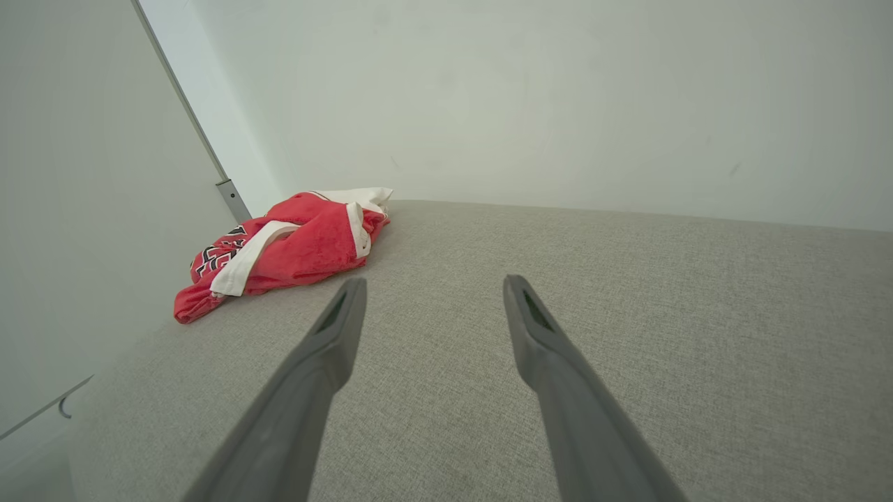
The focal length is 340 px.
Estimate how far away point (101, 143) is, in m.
0.769
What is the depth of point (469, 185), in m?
0.667
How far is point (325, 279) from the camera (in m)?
0.369
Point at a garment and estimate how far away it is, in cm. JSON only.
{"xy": [289, 248], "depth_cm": 33.8}
